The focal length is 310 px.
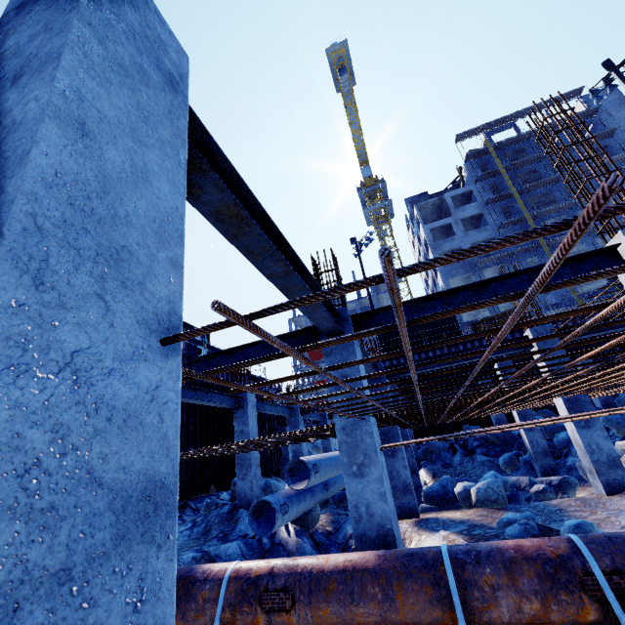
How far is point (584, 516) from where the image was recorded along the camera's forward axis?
637 cm

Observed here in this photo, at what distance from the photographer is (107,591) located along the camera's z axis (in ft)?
2.42

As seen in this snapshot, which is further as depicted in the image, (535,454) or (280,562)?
(535,454)

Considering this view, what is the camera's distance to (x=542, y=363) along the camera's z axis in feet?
29.4

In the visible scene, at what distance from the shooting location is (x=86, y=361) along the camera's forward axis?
84 cm

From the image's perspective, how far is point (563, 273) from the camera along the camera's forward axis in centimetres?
511

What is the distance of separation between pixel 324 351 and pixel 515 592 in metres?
3.77

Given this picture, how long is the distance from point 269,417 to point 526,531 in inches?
744

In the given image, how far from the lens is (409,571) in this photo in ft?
10.9

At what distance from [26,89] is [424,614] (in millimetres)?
4777

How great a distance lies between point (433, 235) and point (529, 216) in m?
11.7

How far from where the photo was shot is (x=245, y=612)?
143 inches

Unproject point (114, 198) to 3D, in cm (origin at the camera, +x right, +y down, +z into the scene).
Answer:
(-69, -40, 109)

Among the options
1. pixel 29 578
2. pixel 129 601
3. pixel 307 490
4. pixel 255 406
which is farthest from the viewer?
pixel 255 406

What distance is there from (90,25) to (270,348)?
18.1 feet

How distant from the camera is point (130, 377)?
955mm

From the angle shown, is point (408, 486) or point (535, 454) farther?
point (535, 454)

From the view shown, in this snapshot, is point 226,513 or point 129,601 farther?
point 226,513

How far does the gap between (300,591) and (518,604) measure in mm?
2197

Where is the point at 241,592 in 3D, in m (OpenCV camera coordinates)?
(-0.85, 3.35, 3.74)

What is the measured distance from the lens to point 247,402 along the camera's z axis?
37.2 ft

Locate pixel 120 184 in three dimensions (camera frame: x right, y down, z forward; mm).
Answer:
(-696, -466, 1134)

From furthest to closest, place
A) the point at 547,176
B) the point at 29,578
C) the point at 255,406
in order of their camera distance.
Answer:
the point at 547,176 → the point at 255,406 → the point at 29,578
